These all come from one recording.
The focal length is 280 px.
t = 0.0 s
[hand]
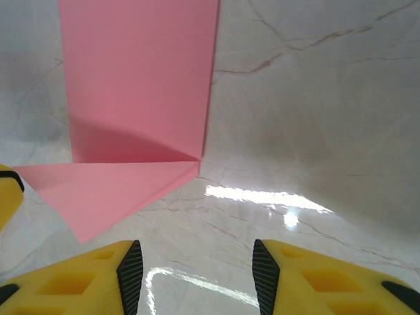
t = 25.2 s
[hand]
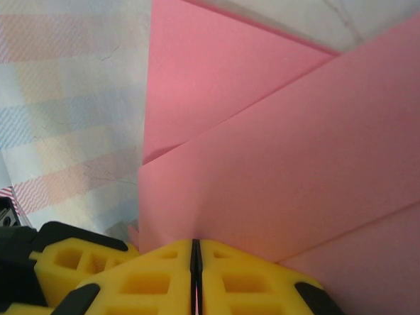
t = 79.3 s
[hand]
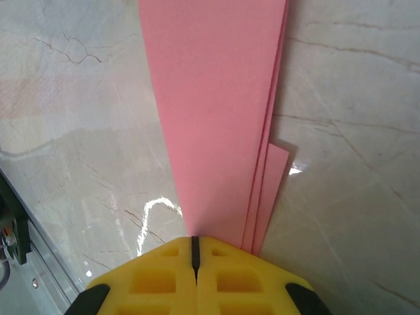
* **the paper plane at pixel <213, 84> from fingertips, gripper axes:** right 0 cm, then up 6 cm, then forward 1 cm
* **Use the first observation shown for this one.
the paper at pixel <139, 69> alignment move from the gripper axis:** left 3 cm, then up 5 cm
